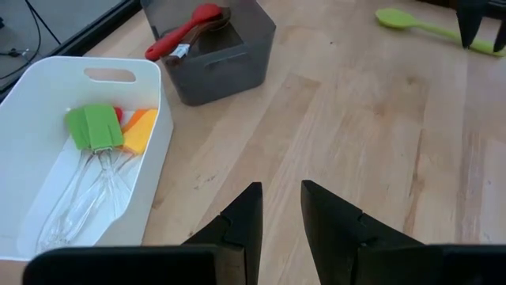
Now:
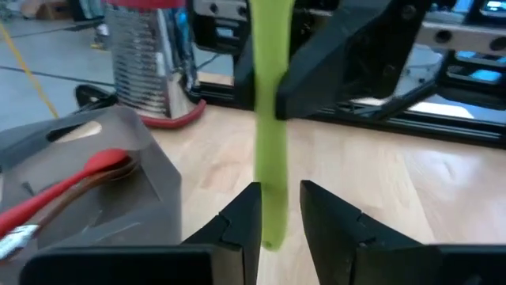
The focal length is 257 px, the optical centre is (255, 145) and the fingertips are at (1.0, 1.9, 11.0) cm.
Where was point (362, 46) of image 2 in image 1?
out of view
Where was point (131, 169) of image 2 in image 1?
[223, 24]
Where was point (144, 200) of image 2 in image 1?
[235, 44]
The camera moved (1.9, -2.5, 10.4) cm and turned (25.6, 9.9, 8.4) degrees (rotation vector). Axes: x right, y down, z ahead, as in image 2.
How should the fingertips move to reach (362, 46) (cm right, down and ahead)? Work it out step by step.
Same point in image 1: out of view, so can't triangulate
Depth ≈ 10.8 cm
Right of the camera = (x - centre x) × depth / focal length = (362 - 255) × 10.8 / 257 = 4.5 cm
Down from the camera = (y - centre y) × depth / focal length = (46 - 145) × 10.8 / 257 = -4.2 cm
From the fingertips = (right, down, depth) - fingertips = (4.5, -4.2, 10.8) - (1.0, 1.9, 11.0) = (3.5, -6.1, -0.2) cm
Would closing now pinch that exact spot? no
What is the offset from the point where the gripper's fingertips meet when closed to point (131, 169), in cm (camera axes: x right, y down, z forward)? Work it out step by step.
Same point in image 1: (223, 24)
Lens distortion: small
Corrected for the turn = (223, 24) rotated by (-25.6, -9.9, -8.4) degrees = (173, 153)
Parallax in x = 173 - 131 = 42 px
Pixels from centre = 173 - 255 = -82 px
Depth = (focal length × move right - pixels from centre × move ahead) / parallax = (257 × 1.9 - (-82) × 10.4) / 42 = (488.3 - (-852.8)) / 42 = 1341.1 / 42 = 31.9 cm
Right of the camera = (x - centre x) × depth / focal length = (131 - 255) × 31.9 / 257 = -15.4 cm
Down from the camera = (y - centre y) × depth / focal length = (169 - 145) × 31.9 / 257 = 3.0 cm
From the fingertips = (right, down, depth) - fingertips = (-15.4, 3.0, 31.9) - (1.0, 1.9, 11.0) = (-16.4, 1.1, 20.9) cm
Would closing now pinch that exact spot? no
